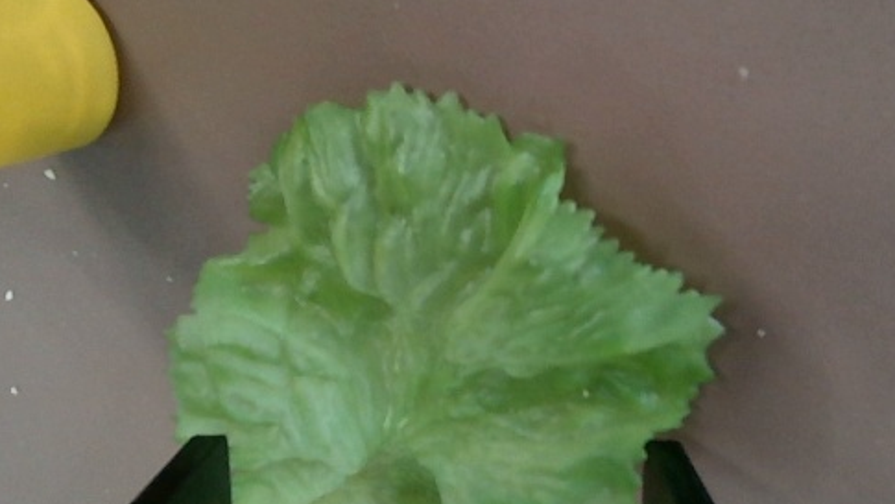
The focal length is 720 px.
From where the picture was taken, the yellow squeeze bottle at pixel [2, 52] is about 16.0cm away.
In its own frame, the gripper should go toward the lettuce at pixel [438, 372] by 0.1cm to the left and 2.2cm up.
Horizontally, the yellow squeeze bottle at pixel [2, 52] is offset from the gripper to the left.
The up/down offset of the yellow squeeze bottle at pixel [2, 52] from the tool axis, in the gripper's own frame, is 9.2cm up.
